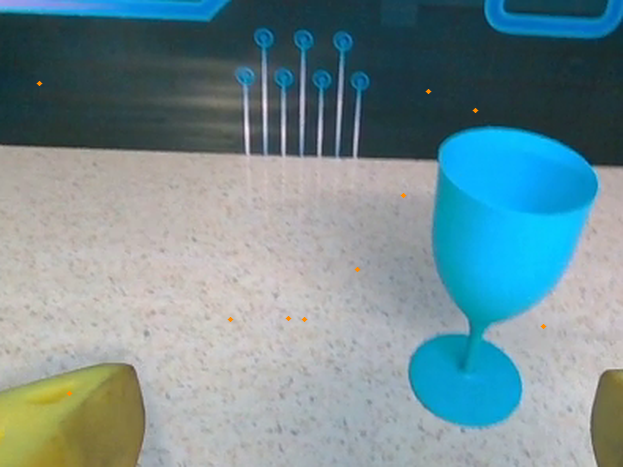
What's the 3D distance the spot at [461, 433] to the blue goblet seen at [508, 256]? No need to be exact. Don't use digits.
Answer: fourteen centimetres
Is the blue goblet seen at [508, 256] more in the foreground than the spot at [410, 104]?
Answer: yes
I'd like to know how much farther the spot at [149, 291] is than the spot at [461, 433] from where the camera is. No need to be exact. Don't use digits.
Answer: nine centimetres
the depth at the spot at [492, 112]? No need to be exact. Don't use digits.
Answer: sixty centimetres
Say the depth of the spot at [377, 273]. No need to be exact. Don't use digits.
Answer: forty-nine centimetres
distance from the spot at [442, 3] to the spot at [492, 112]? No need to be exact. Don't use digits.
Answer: thirteen centimetres
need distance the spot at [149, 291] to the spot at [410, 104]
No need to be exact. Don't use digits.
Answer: thirty-one centimetres
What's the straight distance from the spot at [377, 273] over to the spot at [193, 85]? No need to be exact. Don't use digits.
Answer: twenty-six centimetres
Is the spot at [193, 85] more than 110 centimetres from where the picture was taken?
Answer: no
